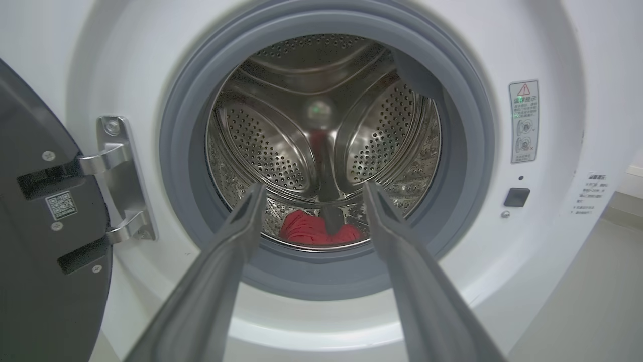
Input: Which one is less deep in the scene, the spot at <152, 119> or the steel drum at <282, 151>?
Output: the spot at <152, 119>
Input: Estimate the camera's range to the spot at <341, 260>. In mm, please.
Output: around 377 millimetres
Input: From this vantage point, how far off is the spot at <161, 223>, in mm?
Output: around 283 millimetres
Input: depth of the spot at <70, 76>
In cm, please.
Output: around 19.7 centimetres
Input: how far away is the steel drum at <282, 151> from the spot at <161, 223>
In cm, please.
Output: around 41.7 centimetres
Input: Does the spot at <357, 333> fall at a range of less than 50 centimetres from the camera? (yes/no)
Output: yes
